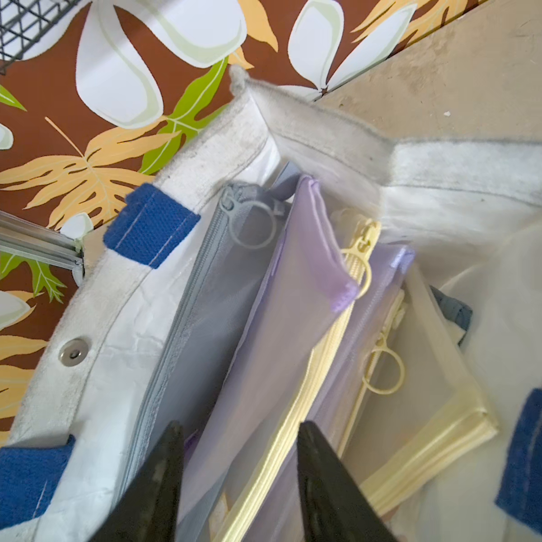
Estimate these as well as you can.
If the wrist rolled 180 degrees so the camera is upside down, would the grey pouch at (202,301) show up to the left or right of the yellow pouch at (418,403)?
A) right B) left
Answer:
A
If the grey pouch at (202,301) rolls and bumps the yellow pouch at (418,403), does the yellow pouch at (418,403) get pushed right or left as the camera sees it?
A) right B) left
Answer:
A
